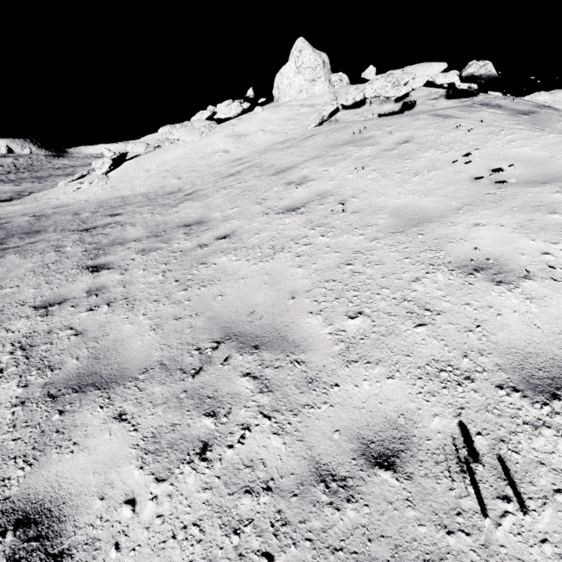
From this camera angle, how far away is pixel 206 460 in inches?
78.0

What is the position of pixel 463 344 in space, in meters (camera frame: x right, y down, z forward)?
(1.54, 0.54, 2.38)

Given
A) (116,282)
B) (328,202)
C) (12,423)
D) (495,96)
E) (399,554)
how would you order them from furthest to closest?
(495,96), (328,202), (116,282), (12,423), (399,554)

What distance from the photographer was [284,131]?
11.8 m

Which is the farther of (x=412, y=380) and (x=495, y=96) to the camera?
(x=495, y=96)

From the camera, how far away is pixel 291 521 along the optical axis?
1664 millimetres

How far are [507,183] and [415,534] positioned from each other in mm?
4318

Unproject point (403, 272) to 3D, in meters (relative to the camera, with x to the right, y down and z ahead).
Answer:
(1.31, -0.09, 3.01)

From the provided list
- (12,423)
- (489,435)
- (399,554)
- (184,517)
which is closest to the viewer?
(399,554)

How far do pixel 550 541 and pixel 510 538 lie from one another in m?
0.20

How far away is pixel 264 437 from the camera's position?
2.06 m

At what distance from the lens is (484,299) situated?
2619 mm

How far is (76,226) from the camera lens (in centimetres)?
804

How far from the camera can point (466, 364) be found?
2264 mm

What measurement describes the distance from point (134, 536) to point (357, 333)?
2113 millimetres

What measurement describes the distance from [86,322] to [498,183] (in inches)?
233

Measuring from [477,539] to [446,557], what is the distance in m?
0.21

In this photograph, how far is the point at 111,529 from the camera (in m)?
1.74

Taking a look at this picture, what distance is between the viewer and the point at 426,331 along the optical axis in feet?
8.21

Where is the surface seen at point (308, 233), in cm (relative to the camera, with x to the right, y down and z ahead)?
(43, -74, 432)

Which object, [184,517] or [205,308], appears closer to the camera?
[184,517]

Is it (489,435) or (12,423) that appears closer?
(489,435)

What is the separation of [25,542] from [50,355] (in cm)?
194
